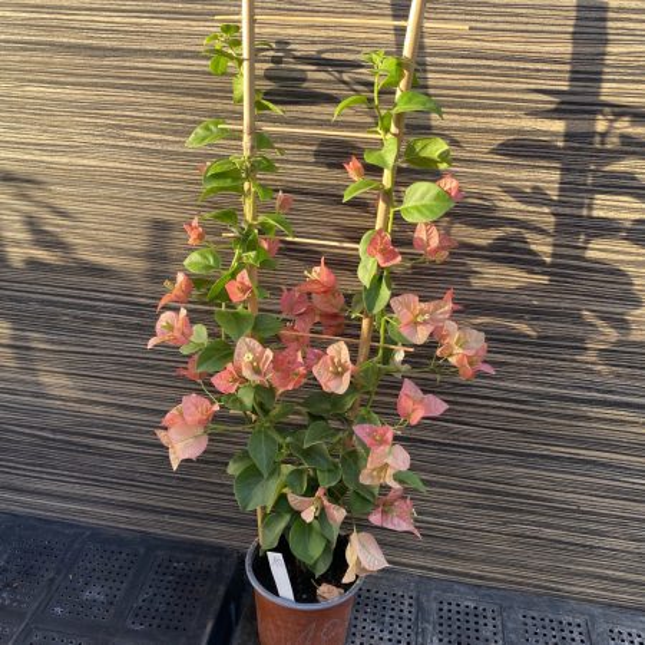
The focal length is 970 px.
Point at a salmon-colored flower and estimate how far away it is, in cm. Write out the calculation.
Location: (187, 429)
Edges: (172, 469), (201, 397)
Span in pixels = √((201 − 172)² + (469 − 397)²) = 78 px
True span ≈ 9.6 cm
Distance from the camera = focal length × true span ÷ span in pixels = 970 × 9.6 ÷ 78 = 119.4 cm
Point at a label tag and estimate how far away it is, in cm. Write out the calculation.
Location: (280, 575)
Edges: (271, 551), (290, 599)
Span in pixels = √((290 − 271)² + (599 − 551)²) = 52 px
True span ≈ 7.1 cm
Distance from the camera = focal length × true span ÷ span in pixels = 970 × 7.1 ÷ 52 = 132.4 cm
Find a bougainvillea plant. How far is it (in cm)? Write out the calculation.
Location: (313, 334)
Edges: (313, 575), (369, 55)
Span in pixels = √((369 − 313)² + (575 − 55)²) = 523 px
True span ≈ 65.8 cm
Distance from the camera = focal length × true span ÷ span in pixels = 970 × 65.8 ÷ 523 = 122.0 cm
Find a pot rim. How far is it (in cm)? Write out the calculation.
Location: (294, 602)
Edges: (247, 574), (341, 604)
Span in pixels = √((341 − 247)² + (604 − 574)²) = 99 px
True span ≈ 13.2 cm
Distance from the camera = focal length × true span ÷ span in pixels = 970 × 13.2 ÷ 99 = 129.3 cm
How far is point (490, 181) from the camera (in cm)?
126.8
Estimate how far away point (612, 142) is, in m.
1.226
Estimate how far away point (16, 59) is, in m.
1.314
